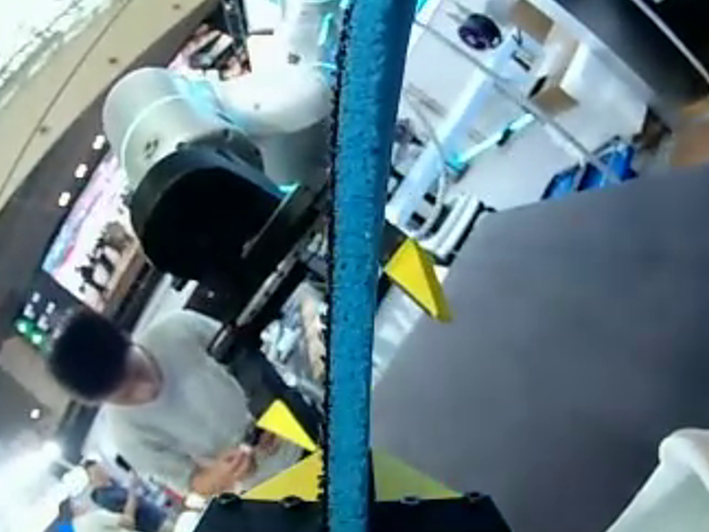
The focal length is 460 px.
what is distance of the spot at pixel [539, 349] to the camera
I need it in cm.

The spot at pixel [539, 349] sits about 54.0 centimetres away.

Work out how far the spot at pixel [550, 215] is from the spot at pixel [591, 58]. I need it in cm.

The distance is about 142.6 centimetres.

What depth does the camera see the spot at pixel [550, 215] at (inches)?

Somewhere near 28.8 inches.

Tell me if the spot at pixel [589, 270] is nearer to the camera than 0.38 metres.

No

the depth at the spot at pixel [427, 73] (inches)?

Looks like 160.9 inches.

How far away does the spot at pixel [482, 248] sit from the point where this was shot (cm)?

About 95.3 centimetres from the camera.

